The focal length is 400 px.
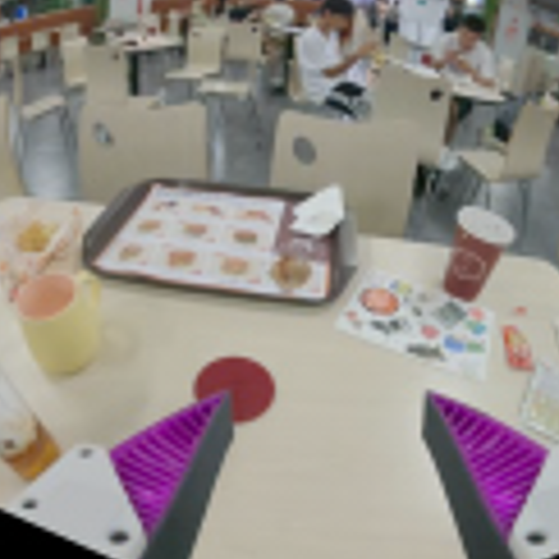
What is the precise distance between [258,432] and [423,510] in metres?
0.185

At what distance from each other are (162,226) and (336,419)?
431 millimetres

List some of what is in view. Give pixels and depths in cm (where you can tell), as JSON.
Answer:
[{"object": "clear glass", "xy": [295, 263]}, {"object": "pale table", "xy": [332, 419], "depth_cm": 41.0}, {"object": "colourful plate", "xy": [414, 323], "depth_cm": 52.8}, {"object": "dark red cup", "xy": [478, 249], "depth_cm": 50.7}, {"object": "round red coaster", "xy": [235, 387]}]

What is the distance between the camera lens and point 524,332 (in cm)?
51.6

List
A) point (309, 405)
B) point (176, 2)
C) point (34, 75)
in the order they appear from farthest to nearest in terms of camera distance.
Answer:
point (176, 2) → point (34, 75) → point (309, 405)

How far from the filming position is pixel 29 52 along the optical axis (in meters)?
5.161

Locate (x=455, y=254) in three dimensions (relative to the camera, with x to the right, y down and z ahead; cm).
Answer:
(25.6, -3.5, 54.6)

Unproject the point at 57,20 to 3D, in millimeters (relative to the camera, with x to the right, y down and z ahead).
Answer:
(-4257, -4484, 5201)

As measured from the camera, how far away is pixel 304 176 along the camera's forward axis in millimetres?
891

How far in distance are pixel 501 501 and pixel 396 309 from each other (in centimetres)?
48.6

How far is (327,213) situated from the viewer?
678mm

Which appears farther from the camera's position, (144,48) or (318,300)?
(144,48)

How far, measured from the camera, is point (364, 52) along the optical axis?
2.221m

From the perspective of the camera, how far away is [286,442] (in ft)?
1.273

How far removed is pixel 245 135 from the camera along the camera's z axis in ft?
10.432

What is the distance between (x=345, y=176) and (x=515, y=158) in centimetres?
132.0

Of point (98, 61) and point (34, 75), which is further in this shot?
point (34, 75)

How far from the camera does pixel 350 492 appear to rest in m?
0.344
